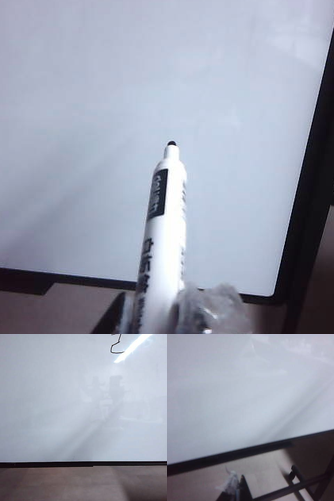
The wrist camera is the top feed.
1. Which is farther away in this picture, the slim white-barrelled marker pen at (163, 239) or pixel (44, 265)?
pixel (44, 265)
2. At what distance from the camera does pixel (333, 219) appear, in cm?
174.7 centimeters
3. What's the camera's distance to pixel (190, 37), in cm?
37.0 centimeters
